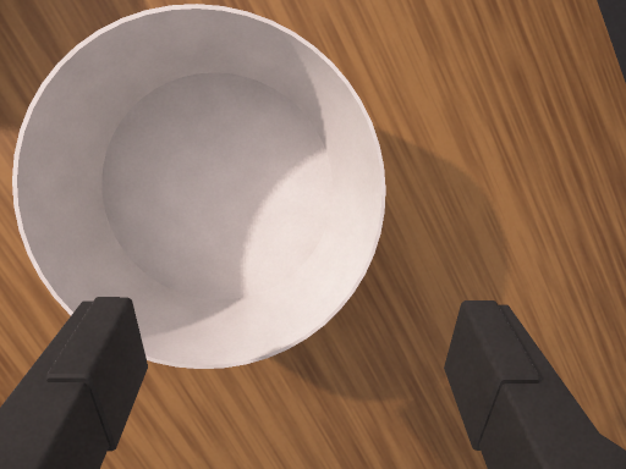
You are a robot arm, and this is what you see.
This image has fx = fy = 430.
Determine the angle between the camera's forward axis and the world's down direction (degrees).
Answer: 12
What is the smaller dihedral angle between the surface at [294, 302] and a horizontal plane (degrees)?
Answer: 84
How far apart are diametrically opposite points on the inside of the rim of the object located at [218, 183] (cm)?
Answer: 9.9
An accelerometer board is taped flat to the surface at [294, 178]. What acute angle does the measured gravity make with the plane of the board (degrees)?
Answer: 90
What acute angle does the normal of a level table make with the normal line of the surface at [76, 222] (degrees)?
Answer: 84
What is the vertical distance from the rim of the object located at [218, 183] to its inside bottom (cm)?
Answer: 5.1
